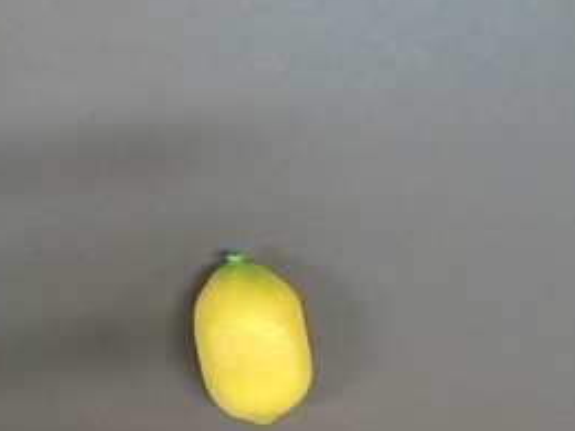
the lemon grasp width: 57 millimeters
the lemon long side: 90 millimeters
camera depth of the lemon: 434 millimeters
